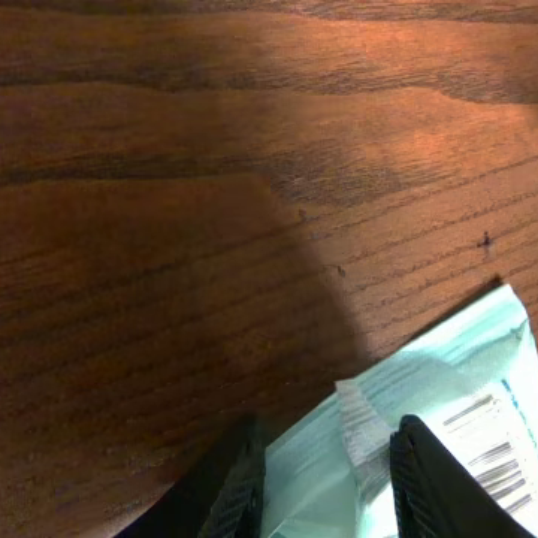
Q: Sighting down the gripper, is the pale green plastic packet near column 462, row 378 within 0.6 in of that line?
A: no
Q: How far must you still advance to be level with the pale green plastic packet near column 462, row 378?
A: 1.4 cm
